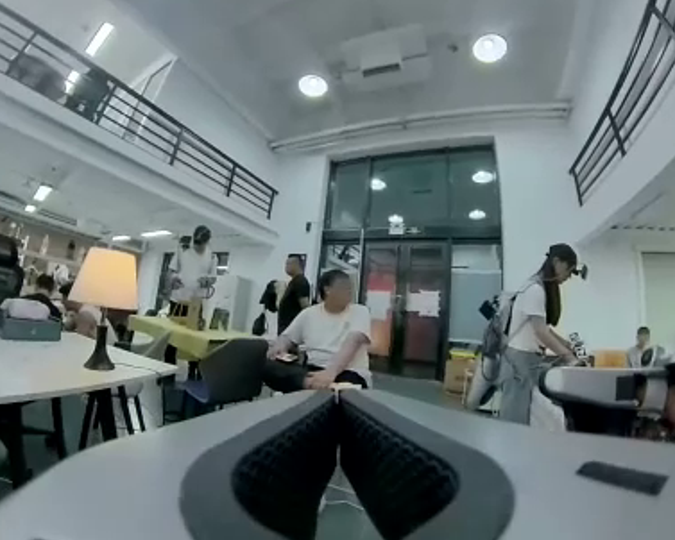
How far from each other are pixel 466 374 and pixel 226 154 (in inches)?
213.51

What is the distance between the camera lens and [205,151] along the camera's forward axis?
430.3cm

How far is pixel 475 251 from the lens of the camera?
4665 millimetres

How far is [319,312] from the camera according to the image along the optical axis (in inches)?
72.81

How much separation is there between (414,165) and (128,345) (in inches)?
221.00

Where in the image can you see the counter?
(31, 362)

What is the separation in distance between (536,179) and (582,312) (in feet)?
8.021

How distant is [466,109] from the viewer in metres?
4.359

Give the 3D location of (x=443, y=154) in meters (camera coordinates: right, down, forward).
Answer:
(2.216, -2.411, 5.201)

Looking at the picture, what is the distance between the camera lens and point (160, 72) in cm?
365.7

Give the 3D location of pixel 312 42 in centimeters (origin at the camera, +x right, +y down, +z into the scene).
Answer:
(-45.2, -415.7, 403.0)

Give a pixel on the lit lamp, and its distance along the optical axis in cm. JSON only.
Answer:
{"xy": [102, 281], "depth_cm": 64.6}

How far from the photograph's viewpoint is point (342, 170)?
19.607 ft

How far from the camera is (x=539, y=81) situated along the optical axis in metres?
3.671

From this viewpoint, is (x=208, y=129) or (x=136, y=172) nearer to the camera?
(x=136, y=172)

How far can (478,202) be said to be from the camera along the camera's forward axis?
4.781m

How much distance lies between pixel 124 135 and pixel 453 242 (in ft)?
19.002

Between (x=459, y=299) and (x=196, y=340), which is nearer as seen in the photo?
(x=196, y=340)

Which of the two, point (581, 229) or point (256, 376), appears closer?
point (256, 376)
